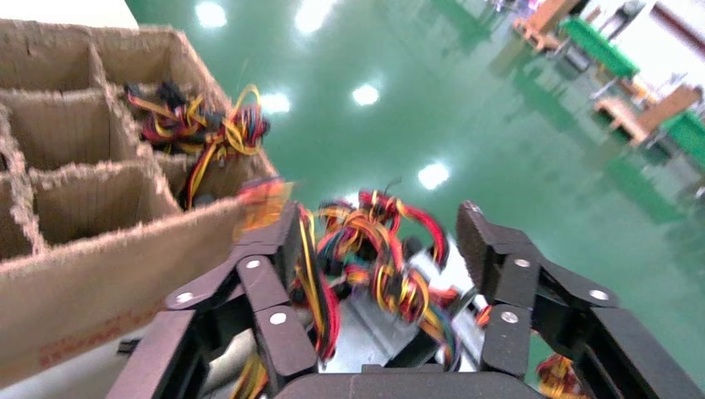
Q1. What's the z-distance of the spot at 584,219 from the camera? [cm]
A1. Around 265.3 centimetres.

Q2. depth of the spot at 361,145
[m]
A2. Around 2.100 metres.

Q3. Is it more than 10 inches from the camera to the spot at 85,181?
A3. Yes.

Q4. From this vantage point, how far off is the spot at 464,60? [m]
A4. Around 3.581 metres.

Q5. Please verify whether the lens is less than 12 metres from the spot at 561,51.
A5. Yes.

